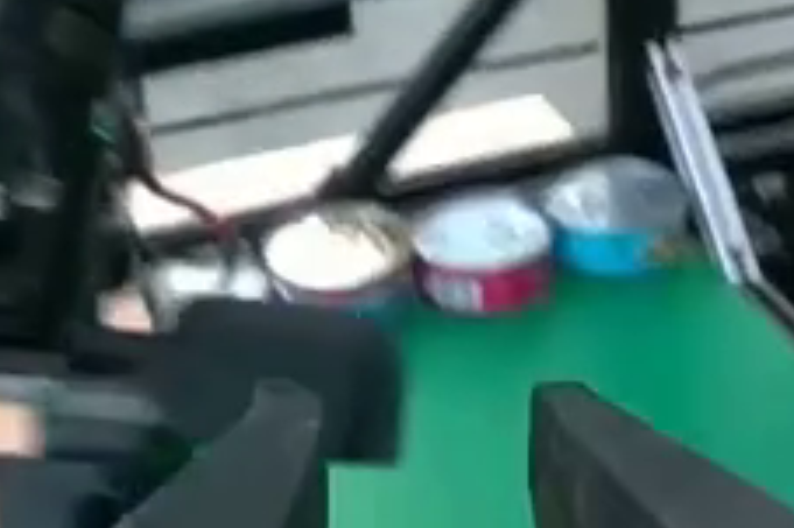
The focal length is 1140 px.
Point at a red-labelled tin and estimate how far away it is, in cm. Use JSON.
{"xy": [484, 236], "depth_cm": 66.3}
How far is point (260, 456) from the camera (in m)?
0.087
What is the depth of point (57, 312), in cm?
21.1
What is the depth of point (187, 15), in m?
0.985
